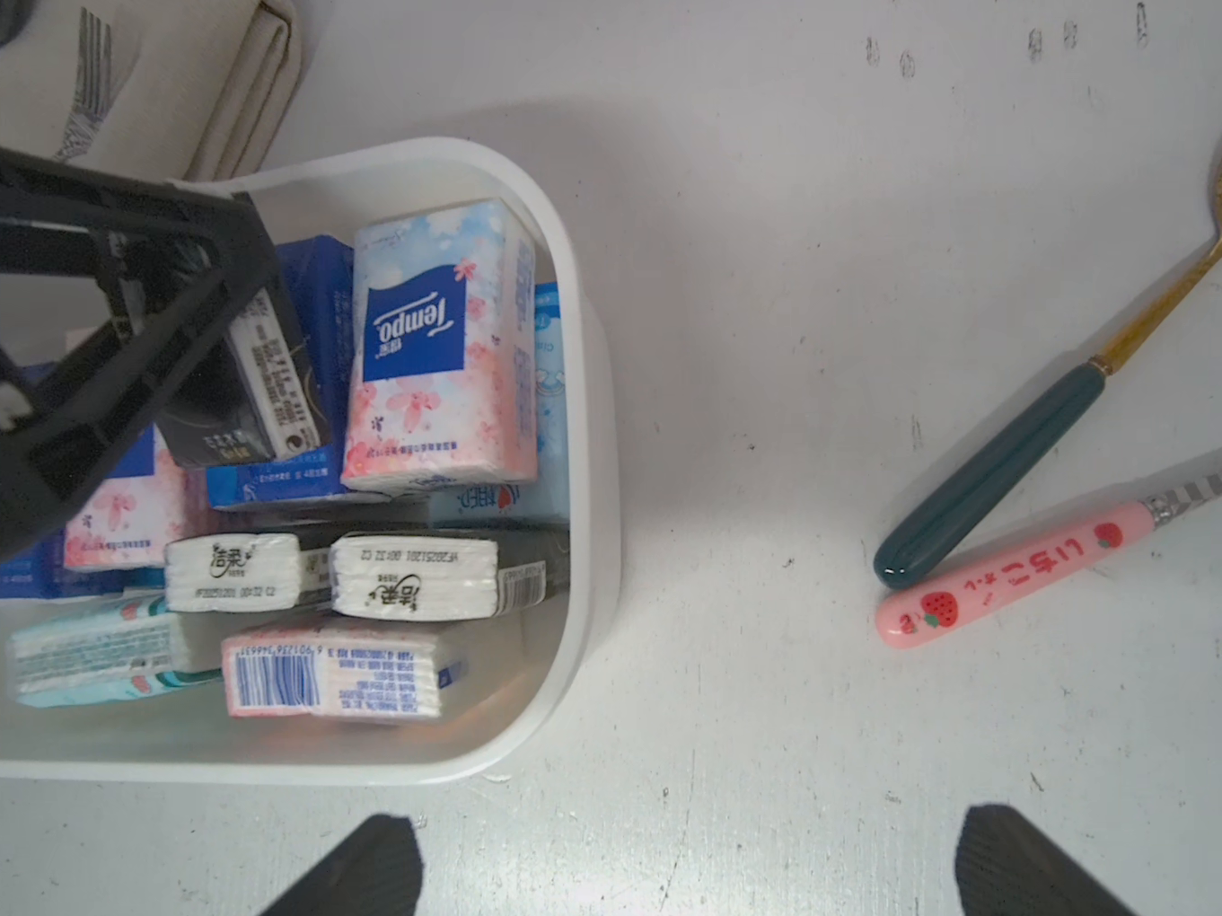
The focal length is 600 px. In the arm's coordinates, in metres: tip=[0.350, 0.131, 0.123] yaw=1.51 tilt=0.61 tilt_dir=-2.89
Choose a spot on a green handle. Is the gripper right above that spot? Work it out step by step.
Green handle: pixel (997, 473)
Spot straight below the gripper: (722, 681)
Gap right in the picture ≈ 0.085 m
Gap up in the picture ≈ 0.064 m
Picture right, in the arm's axes = (cos(yaw), sin(yaw)) = (cos(1.51), sin(1.51)) = (0.061, 0.998)
Picture up, in the arm's axes = (-sin(yaw), cos(yaw)) = (-0.998, 0.061)
Move = gap right × picture right + gap up × picture up = 0.085 × (0.061, 0.998) + 0.064 × (-0.998, 0.061) = (-0.059, 0.089) m
Target = tip + move = (0.350, 0.131) + (-0.059, 0.089) = (0.291, 0.220) m
Distance to move = √((-0.059)² + 0.089²) = 0.107 m
Lined up (within 0.02 m)? 0.107 ≥ 0.02, so no
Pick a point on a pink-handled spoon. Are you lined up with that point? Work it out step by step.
Pink-handled spoon: pixel (1050, 568)
Spot straight below the gripper: (722, 681)
Gap right in the picture ≈ 0.098 m
Gap up in the picture ≈ 0.037 m
Picture right, in the arm's axes = (cos(yaw), sin(yaw)) = (cos(1.51), sin(1.51)) = (0.061, 0.998)
Picture up, in the arm's axes = (-sin(yaw), cos(yaw)) = (-0.998, 0.061)
Move = gap right × picture right + gap up × picture up = 0.098 × (0.061, 0.998) + 0.037 × (-0.998, 0.061) = (-0.031, 0.100) m
Target = tip + move = (0.350, 0.131) + (-0.031, 0.100) = (0.319, 0.231) m
Distance to move = √((-0.031)² + 0.100²) = 0.105 m
Lined up (within 0.02 m)? 0.105 ≥ 0.02, so no
